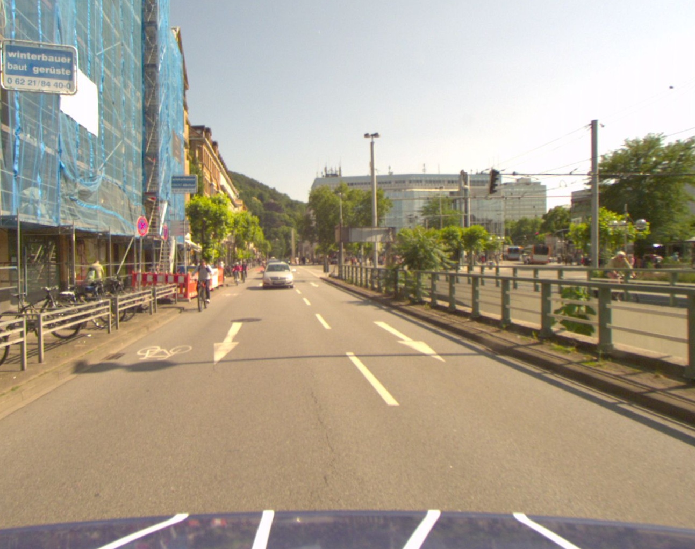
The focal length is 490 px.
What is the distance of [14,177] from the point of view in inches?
408

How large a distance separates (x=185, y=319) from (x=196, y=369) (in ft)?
22.8

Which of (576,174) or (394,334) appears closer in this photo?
(394,334)

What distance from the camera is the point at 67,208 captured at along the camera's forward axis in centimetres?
1336

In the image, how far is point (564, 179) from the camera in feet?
78.5

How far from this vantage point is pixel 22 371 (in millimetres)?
6417

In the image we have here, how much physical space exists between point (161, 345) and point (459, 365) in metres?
5.87

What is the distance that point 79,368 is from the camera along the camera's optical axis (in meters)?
7.26

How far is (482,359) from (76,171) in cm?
1254

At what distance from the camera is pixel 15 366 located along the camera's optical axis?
7.14 metres

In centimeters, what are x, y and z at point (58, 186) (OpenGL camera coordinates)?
(-984, 296, -1519)

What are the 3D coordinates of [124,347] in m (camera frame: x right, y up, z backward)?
(-4.57, -1.49, -9.36)

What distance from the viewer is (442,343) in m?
10.9

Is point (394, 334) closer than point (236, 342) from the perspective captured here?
No

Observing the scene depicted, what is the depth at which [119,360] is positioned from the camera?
841 cm

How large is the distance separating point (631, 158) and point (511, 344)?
202ft

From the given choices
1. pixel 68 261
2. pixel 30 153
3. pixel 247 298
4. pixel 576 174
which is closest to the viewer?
pixel 30 153

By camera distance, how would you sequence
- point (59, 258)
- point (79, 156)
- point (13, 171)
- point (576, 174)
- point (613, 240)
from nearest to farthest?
point (13, 171), point (79, 156), point (59, 258), point (576, 174), point (613, 240)

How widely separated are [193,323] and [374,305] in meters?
8.32

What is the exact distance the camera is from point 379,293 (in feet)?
73.7

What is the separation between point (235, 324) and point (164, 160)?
514 inches

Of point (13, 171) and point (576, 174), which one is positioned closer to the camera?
point (13, 171)

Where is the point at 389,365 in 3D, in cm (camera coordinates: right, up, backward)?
(62, -151, -842)
